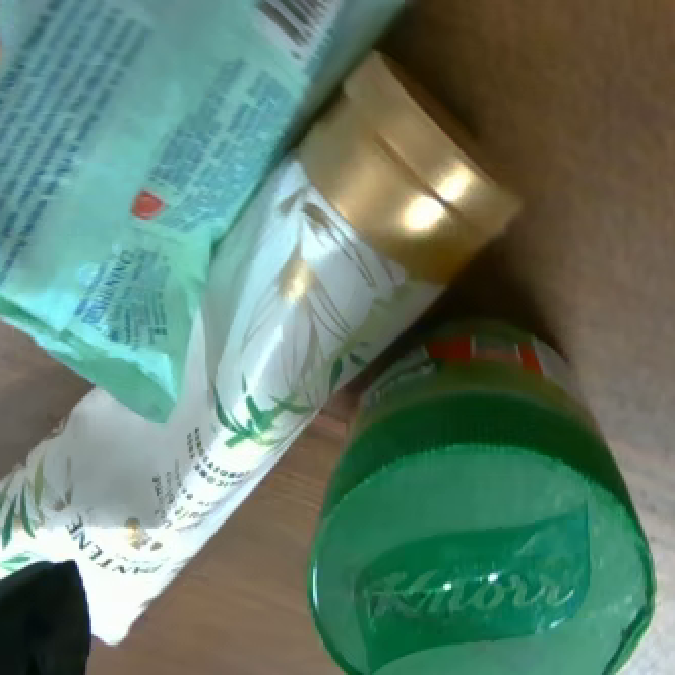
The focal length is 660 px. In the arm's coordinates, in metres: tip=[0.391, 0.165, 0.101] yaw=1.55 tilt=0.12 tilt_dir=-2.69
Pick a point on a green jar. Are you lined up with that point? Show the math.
Green jar: pixel (482, 566)
Spot straight below the gripper: (406, 508)
Error right in the image: about 0.014 m
Error up in the image: about -0.012 m
Image right, in the arm's axes = (cos(yaw), sin(yaw)) = (cos(1.55), sin(1.55)) = (0.021, 1.000)
Image up, in the arm's axes = (-sin(yaw), cos(yaw)) = (-1.000, 0.021)
Move = error right * image right + error up * image up = 0.014 * (0.021, 1.000) + (-0.012) * (-1.000, 0.021) = (0.012, 0.014) m
Target = tip + move = (0.391, 0.165) + (0.012, 0.014) = (0.403, 0.179) m
Length of the move = sqrt(0.012^2 + 0.014^2) = 0.018 m
Lined up (within 0.02 m)? 0.018 < 0.02, so yes
